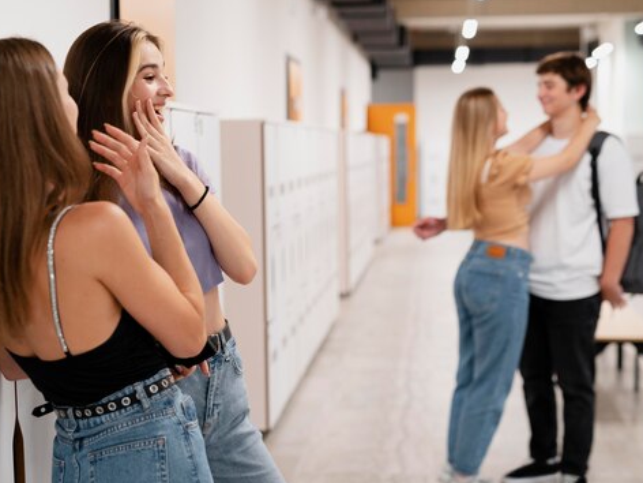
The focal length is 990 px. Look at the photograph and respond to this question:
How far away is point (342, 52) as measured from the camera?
44.5 ft

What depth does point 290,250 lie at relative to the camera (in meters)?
5.39

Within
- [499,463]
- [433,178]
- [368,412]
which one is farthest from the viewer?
[433,178]

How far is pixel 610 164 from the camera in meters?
3.62

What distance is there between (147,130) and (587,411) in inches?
96.5

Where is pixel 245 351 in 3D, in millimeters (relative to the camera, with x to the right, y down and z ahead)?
(-355, 514, 4653)

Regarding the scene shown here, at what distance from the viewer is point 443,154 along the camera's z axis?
20283 mm

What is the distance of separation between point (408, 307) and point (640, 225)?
5130mm

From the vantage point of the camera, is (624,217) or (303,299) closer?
(624,217)

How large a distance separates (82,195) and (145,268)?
0.16 m

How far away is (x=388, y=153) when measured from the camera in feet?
53.1

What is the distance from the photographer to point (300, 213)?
228 inches

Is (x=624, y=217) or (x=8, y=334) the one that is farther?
(x=624, y=217)

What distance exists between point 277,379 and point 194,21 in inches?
71.3

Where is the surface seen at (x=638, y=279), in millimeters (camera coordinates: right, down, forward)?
(1164, 138, 3687)

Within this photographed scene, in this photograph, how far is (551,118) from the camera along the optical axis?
12.4 feet

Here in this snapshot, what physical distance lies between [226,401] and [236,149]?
8.71 feet

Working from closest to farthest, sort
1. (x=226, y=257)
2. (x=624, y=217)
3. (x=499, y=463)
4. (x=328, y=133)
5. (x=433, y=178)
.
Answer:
(x=226, y=257), (x=624, y=217), (x=499, y=463), (x=328, y=133), (x=433, y=178)

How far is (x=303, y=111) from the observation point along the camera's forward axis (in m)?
9.31

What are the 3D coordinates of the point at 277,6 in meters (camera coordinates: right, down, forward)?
(-0.34, -1.81, 7.67)

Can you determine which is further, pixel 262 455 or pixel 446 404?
pixel 446 404

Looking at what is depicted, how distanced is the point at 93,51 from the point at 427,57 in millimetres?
18336

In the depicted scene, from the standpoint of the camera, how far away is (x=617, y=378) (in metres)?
5.91
